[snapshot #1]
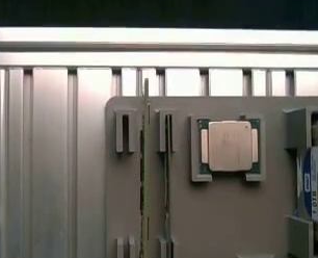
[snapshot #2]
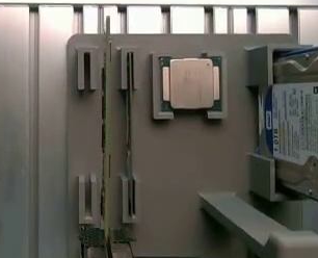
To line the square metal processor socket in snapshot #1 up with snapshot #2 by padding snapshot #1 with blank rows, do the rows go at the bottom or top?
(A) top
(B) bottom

(B)

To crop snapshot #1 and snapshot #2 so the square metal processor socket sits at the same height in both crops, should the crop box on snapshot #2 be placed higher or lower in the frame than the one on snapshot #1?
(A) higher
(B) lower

(A)

